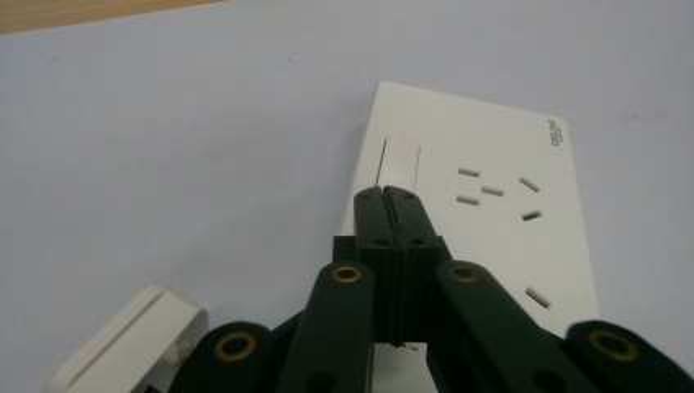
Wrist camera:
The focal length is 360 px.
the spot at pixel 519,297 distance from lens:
11.1 cm
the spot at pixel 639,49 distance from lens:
22.9 cm
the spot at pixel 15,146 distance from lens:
15.4 cm
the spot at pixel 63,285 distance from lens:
12.5 cm
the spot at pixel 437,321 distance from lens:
7.1 cm
